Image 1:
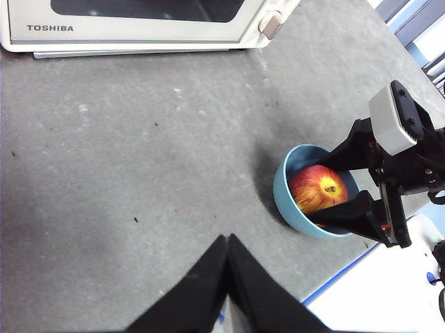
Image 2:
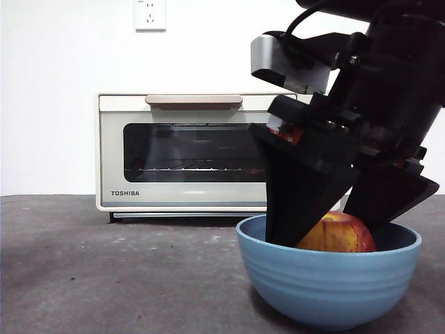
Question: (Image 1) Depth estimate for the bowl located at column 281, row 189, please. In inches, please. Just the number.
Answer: 14.1

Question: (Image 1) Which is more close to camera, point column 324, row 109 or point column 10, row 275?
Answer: point column 10, row 275

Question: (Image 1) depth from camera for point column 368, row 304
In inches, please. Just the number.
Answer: 15.8

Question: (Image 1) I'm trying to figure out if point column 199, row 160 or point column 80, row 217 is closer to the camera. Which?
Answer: point column 80, row 217

